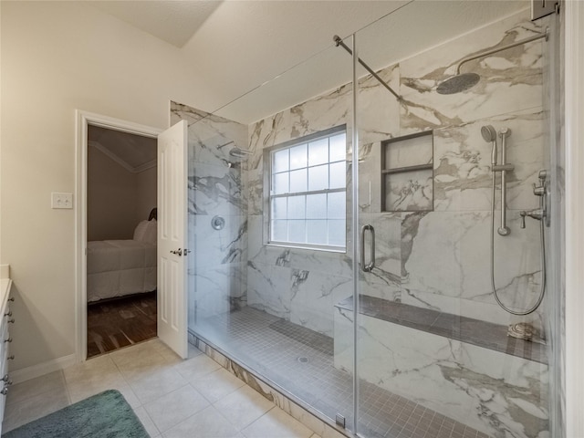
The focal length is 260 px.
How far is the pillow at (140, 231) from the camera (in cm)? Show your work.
Edges: (144, 219), (136, 240)
Physical size: about 40.5 cm
Size in pixels = sqrt((144 - 136)^2 + (240 - 219)^2) = 22 px
Depth = focal length * physical size / size in pixels = 260 * 40.5 / 22 = 478.6 cm
